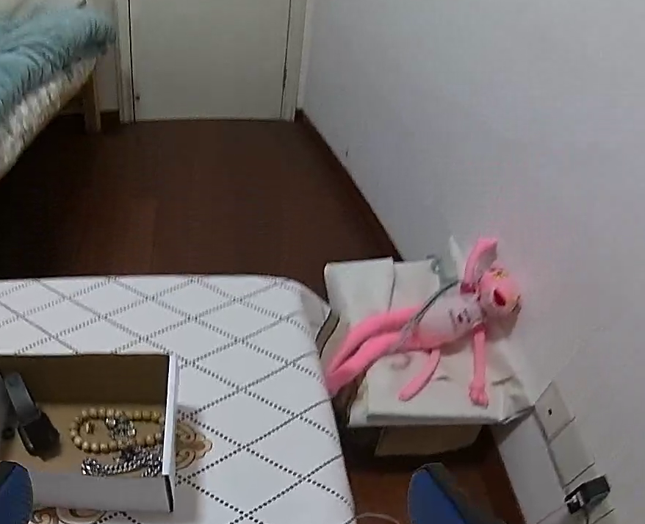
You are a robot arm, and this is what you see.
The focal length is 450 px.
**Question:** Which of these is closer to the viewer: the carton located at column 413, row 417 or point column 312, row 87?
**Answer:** the carton located at column 413, row 417

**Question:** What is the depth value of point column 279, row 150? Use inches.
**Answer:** 82.5in

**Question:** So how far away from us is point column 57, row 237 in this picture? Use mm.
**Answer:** 1287mm

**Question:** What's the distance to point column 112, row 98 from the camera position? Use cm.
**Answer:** 206.7cm

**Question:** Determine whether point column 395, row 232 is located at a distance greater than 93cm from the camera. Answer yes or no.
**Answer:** yes

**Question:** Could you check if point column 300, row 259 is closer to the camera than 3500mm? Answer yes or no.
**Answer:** yes

